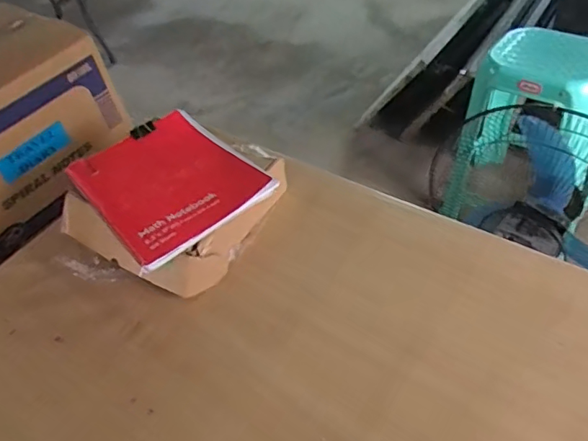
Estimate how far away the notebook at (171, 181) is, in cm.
76.0
